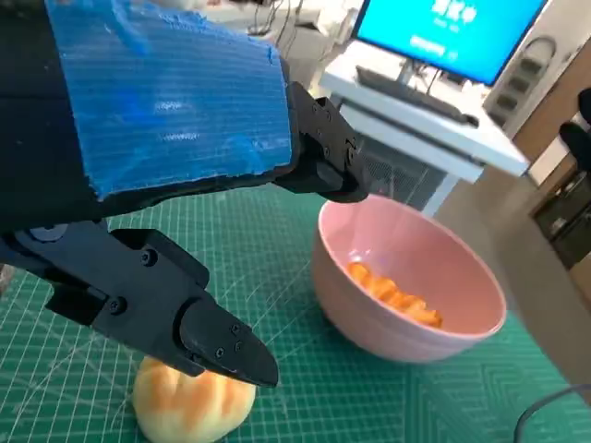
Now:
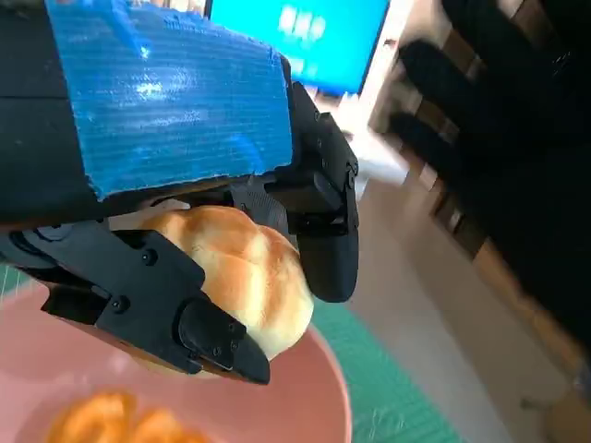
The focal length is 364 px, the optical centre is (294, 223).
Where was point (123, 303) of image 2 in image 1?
on the gripper
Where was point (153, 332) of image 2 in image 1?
on the gripper
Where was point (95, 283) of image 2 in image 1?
on the gripper
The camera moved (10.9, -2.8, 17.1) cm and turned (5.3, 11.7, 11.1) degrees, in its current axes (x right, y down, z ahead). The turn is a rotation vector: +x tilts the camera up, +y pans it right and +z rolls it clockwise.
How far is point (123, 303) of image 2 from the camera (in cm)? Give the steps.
Same point in image 1: it moves with the camera, so can't triangulate
Depth ≈ 8.2 cm
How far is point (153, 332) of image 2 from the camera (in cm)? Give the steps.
Same point in image 1: it moves with the camera, so can't triangulate
Depth ≈ 8.7 cm
